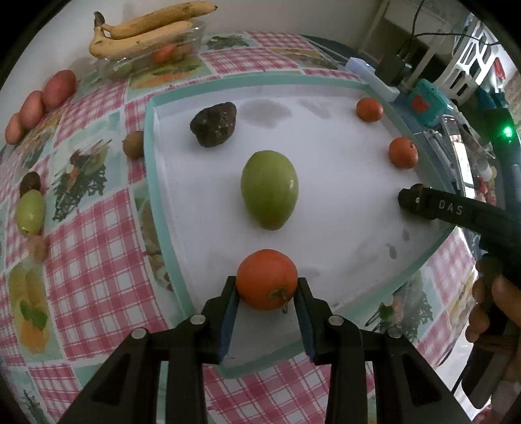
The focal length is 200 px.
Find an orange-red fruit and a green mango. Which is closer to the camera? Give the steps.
Orange-red fruit: at (266, 276), depth ≈ 10.1 cm
Green mango: at (268, 180), depth ≈ 12.1 cm
Compare the depths: 10.1 < 12.1
Closer: orange-red fruit
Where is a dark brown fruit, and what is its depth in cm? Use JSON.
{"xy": [212, 125], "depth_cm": 13.5}
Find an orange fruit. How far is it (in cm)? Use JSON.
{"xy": [370, 109], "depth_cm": 19.6}
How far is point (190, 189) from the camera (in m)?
0.146
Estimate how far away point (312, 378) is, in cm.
11.7
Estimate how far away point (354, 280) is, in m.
0.146
